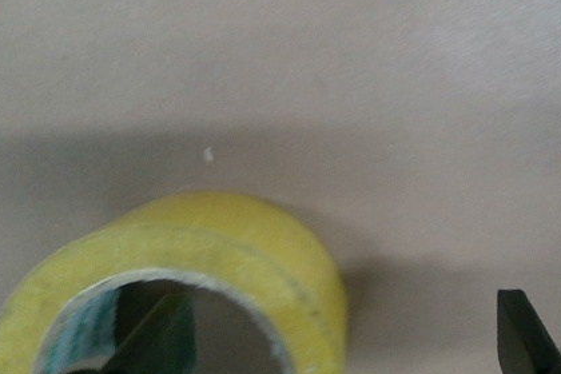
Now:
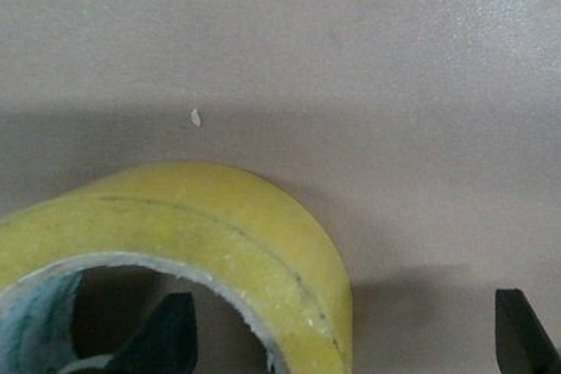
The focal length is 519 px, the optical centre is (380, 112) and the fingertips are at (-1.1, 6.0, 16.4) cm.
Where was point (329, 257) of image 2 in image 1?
[322, 263]
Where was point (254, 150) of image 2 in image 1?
[259, 178]
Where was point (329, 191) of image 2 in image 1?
[323, 208]
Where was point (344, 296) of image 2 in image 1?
[336, 294]
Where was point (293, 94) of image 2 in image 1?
[288, 130]
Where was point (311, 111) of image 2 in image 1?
[305, 143]
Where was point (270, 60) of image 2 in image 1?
[268, 104]
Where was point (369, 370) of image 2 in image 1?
[364, 349]
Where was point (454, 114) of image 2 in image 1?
[430, 135]
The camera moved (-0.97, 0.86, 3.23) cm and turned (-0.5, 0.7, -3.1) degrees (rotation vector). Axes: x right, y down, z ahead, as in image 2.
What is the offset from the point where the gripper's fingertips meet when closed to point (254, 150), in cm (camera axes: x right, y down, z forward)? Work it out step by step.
In image 1: (259, 178)
Lens distortion: small
With the camera's turn undone = (259, 178) rotated by (0.5, -0.7, 3.1) degrees = (249, 167)
Shift in y = 167 - 150 = 17 px
Pixels from centre = 167 - 112 = 55 px
Depth = (focal length * move down - pixels from centre * move ahead) / shift = (519 * 0.86 - 55 * 3.23) / 17 = (446.34 - 177.65) / 17 = 268.69 / 17 = 15.8 cm
Right of the camera = (x - centre x) * depth / focal length = (254 - 380) * 15.8 / 519 = -3.8 cm
Down from the camera = (y - centre y) * depth / focal length = (150 - 112) * 15.8 / 519 = 1.2 cm
Offset = (right, down, depth) - fingertips = (-3.8, 1.2, 15.8) - (-1.1, 6.0, 16.4) = (-2.7, -4.8, -0.6) cm
Is that point where the fingertips would close? no
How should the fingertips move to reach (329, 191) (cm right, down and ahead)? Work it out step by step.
In image 1: (323, 208)
Lens distortion: small
With the camera's turn undone = (323, 208) rotated by (0.5, -0.7, 3.1) degrees = (312, 200)
Shift in x = 312 - 329 = -17 px
Pixels from centre = 312 - 380 = -68 px
Depth = (focal length * move right - pixels from centre * move ahead) / shift = (519 * (-0.97) - (-68) * 3.23) / (-17) = (-503.43 - (-219.64)) / (-17) = -283.79 / (-17) = 16.7 cm
Right of the camera = (x - centre x) * depth / focal length = (329 - 380) * 16.7 / 519 = -1.6 cm
Down from the camera = (y - centre y) * depth / focal length = (191 - 112) * 16.7 / 519 = 2.5 cm
Offset = (right, down, depth) - fingertips = (-1.6, 2.5, 16.7) - (-1.1, 6.0, 16.4) = (-0.5, -3.5, 0.3) cm
Is that point where the fingertips would close? no
